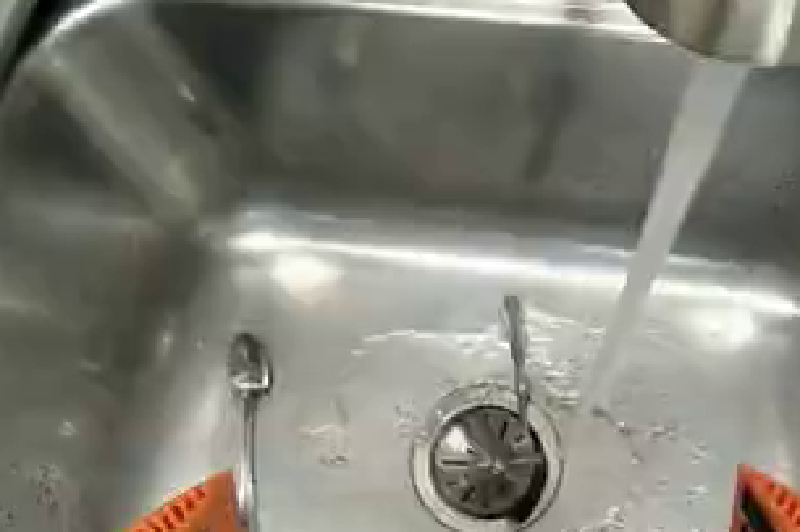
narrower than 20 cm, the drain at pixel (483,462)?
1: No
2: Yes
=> 2
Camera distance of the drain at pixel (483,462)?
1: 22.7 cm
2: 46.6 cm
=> 2
